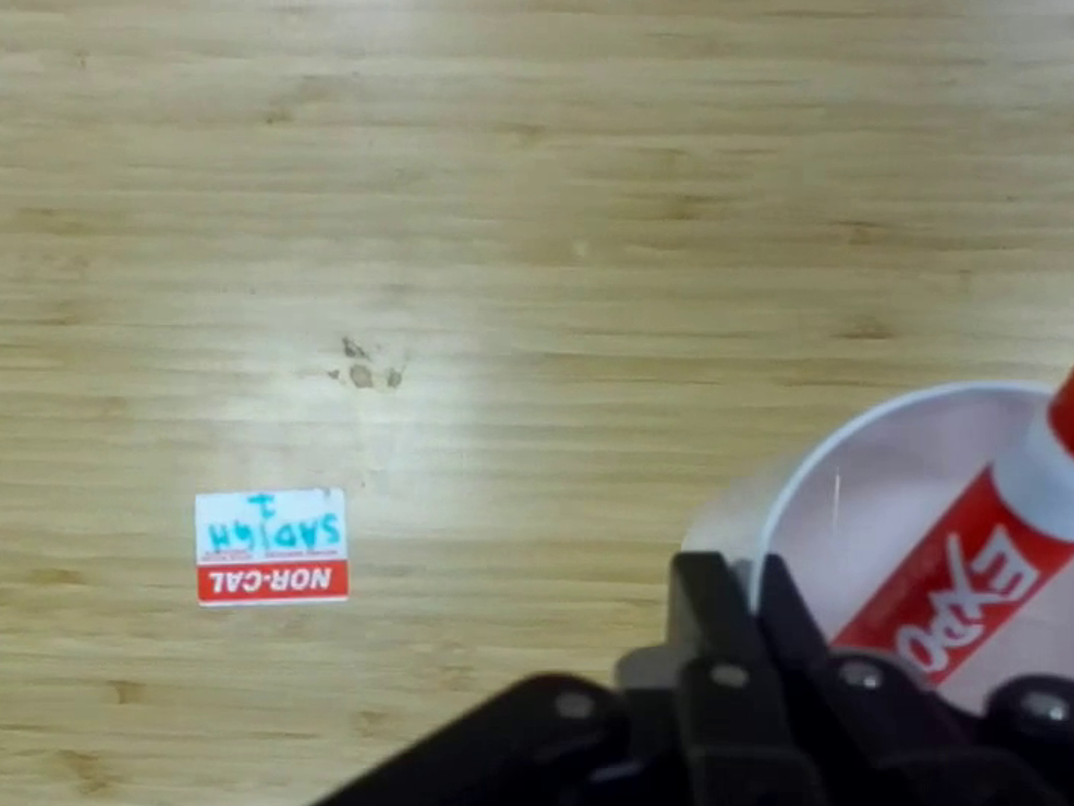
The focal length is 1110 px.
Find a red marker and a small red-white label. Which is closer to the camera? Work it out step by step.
Red marker: at (991, 550), depth ≈ 15.4 cm
Small red-white label: at (272, 545), depth ≈ 37.7 cm
Compare the depths: 15.4 < 37.7
Closer to the camera: red marker
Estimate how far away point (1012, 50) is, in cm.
37.8
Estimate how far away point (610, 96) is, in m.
0.379
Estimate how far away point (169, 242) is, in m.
0.379
